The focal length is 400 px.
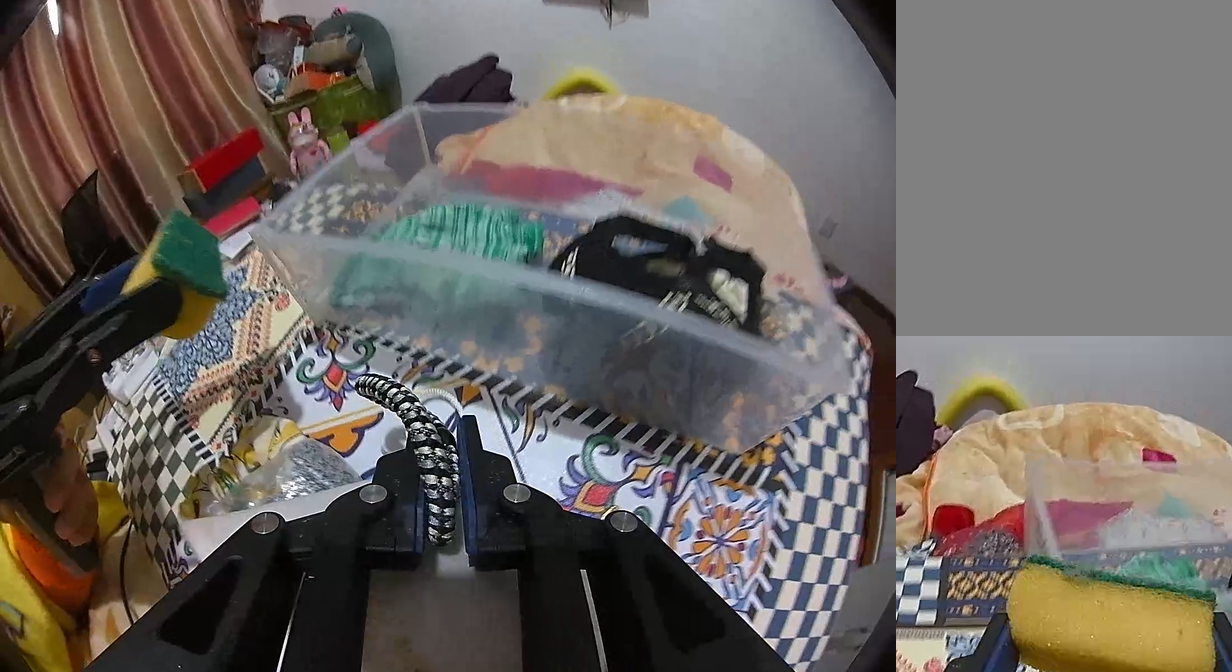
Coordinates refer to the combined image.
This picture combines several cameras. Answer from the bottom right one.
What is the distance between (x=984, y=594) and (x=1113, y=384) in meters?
1.47

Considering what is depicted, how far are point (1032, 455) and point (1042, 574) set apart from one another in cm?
69.4

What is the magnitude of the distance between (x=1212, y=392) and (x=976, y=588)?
5.539ft

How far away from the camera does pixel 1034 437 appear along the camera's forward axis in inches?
32.59

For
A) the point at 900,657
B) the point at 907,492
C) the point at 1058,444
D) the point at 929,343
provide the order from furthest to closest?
the point at 929,343
the point at 1058,444
the point at 907,492
the point at 900,657

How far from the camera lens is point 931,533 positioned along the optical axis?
0.60m

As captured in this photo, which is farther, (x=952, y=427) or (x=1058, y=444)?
(x=952, y=427)

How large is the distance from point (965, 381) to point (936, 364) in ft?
0.47

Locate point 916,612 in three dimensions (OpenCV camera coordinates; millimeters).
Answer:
(-107, 75, 261)

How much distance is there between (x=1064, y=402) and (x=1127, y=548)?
4.445ft

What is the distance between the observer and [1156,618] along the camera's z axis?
0.348ft

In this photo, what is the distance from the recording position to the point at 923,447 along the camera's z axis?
0.81 m

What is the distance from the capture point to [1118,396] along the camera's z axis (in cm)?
163.9

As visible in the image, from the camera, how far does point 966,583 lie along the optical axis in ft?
0.96

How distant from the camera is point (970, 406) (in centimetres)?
153.3

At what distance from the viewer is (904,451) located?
2.525 feet

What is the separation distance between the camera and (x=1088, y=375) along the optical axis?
1.57 metres

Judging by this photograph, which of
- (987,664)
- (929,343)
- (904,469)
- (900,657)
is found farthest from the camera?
(929,343)

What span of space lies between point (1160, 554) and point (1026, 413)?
62.7cm

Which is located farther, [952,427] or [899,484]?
[952,427]

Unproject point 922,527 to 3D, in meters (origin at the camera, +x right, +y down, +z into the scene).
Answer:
(-0.226, 0.036, 0.602)

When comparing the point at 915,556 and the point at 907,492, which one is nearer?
the point at 915,556

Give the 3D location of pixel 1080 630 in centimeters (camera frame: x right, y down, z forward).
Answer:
(0.4, 3.5, 10.6)
